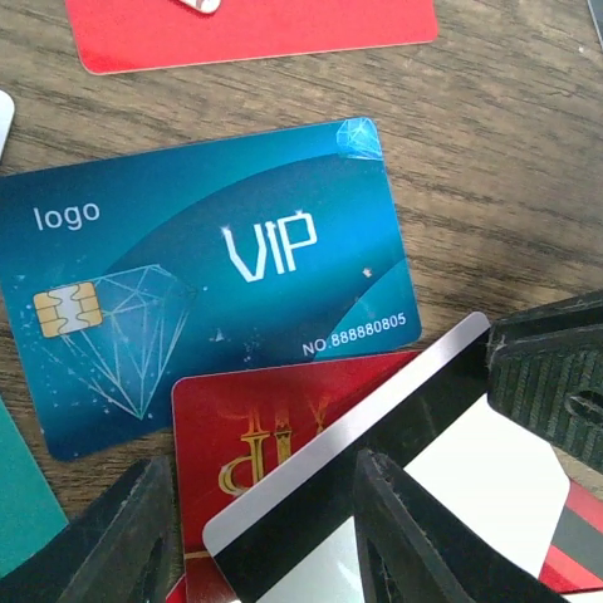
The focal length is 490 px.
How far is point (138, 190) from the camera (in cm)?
9.7
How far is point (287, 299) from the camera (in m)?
0.107
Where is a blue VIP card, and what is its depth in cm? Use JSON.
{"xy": [153, 269], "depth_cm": 9.8}
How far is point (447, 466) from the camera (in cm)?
11.6
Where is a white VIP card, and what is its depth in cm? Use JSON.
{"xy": [283, 545], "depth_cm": 9.8}
